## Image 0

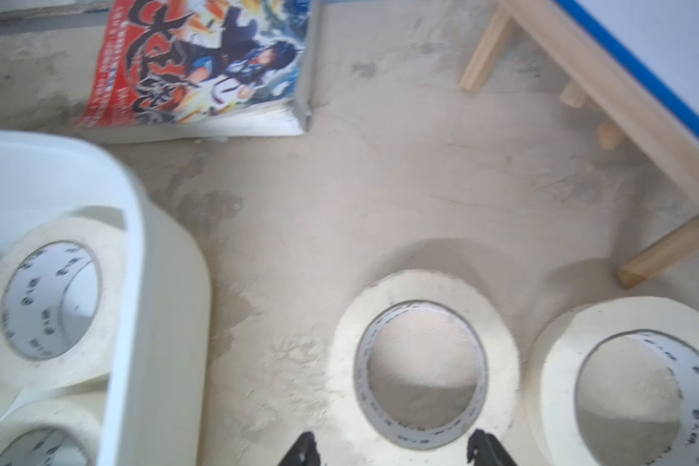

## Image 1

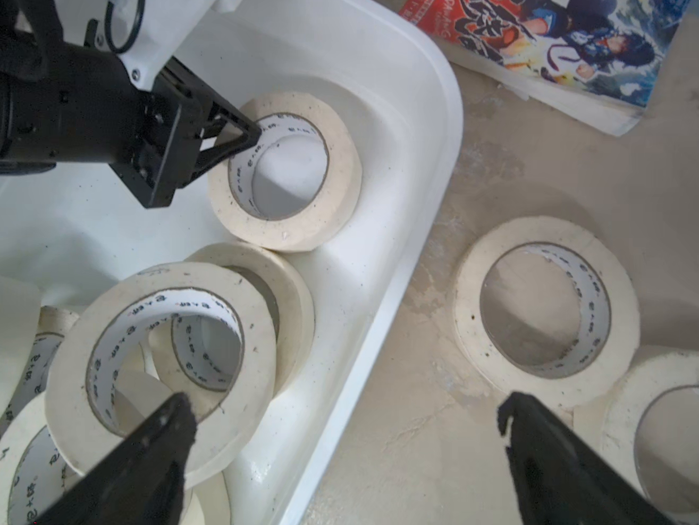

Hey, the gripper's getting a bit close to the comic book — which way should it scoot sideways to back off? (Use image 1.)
left
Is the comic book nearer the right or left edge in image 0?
left
